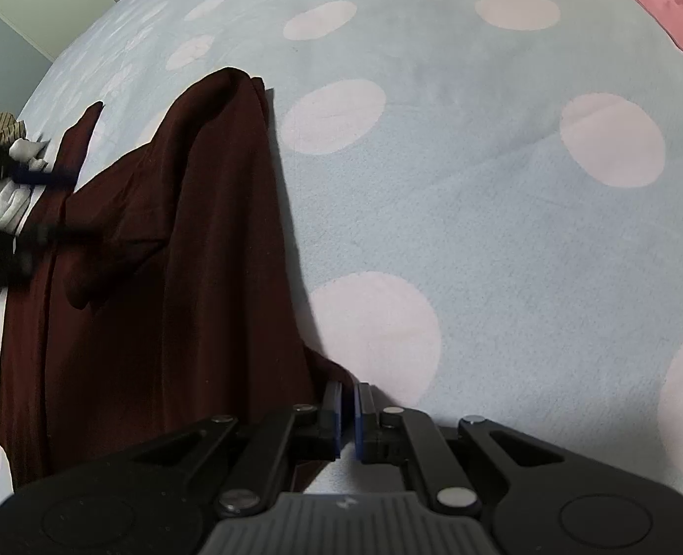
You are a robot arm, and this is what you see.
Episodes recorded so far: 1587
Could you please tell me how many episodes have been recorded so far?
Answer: So far, 1587 episodes have been recorded.
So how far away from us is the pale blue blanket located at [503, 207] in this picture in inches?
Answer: Around 6.4 inches
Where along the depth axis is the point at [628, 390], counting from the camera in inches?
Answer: Around 4.6 inches
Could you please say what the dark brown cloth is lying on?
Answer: The dark brown cloth is lying on a pale blue cover with light round spots.
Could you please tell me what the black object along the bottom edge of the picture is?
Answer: It is a black gripper with two jaws.
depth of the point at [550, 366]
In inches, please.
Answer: Around 5.2 inches
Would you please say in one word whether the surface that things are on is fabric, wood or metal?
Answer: Fabric
